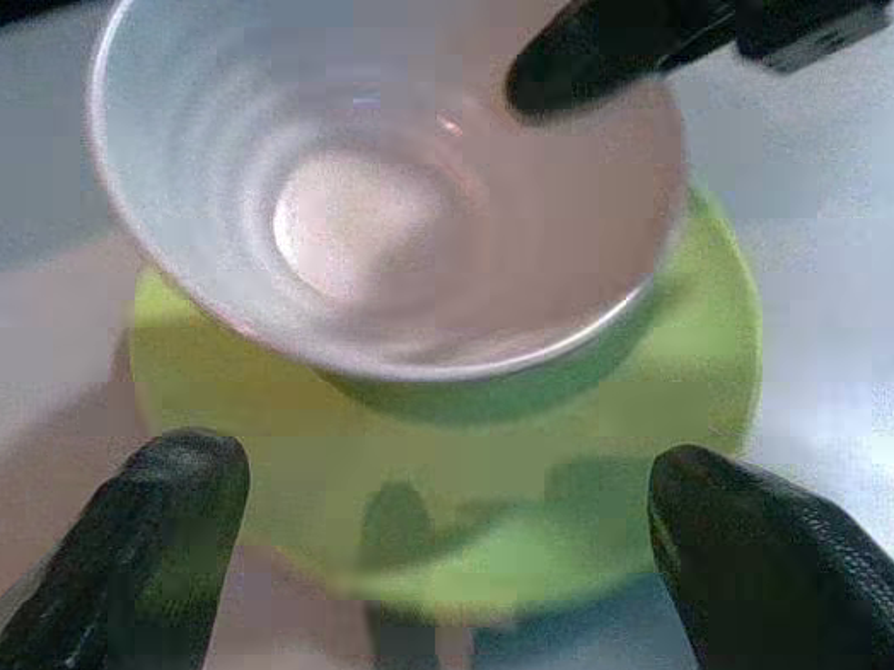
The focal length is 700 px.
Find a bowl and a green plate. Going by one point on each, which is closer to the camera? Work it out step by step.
Bowl: pixel (325, 166), depth ≈ 22.5 cm
Green plate: pixel (466, 502), depth ≈ 19.3 cm
Compare the depths: 19.3 < 22.5
Closer: green plate
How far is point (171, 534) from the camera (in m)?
0.072
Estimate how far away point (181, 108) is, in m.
0.187
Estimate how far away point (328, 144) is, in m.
0.226
